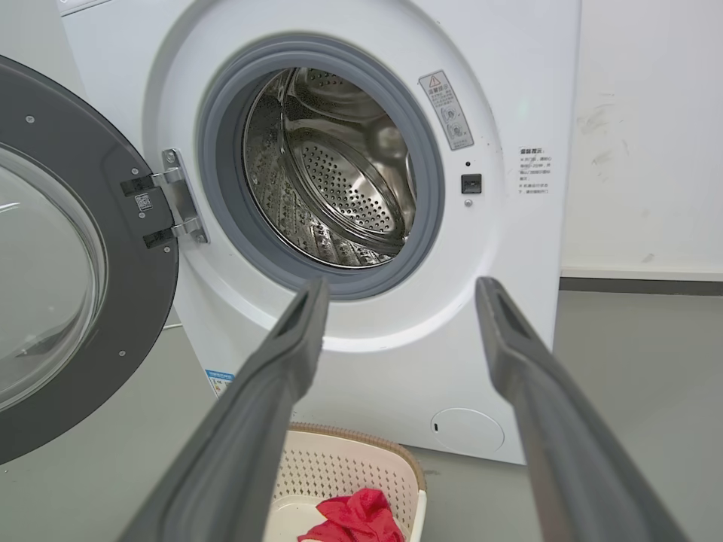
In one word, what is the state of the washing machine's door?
Open
Which is closer: the spot at (461, 37), the point at (706, 135)?
The spot at (461, 37), by the look of it.
Compare the depth of the spot at (323, 92) and the spot at (462, 186); which is closer to the camera?
The spot at (462, 186), I think.
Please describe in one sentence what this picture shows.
Two gripper fingers extend towards a white front-loading washing machine, with a basket holding a piece of fabric on the grey floor below.
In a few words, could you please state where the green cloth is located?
The cloth is red, in the basket.
The spot at (334, 142) is how far from the camera? Report lengths in inches. Round it.
Its depth is about 33 inches.
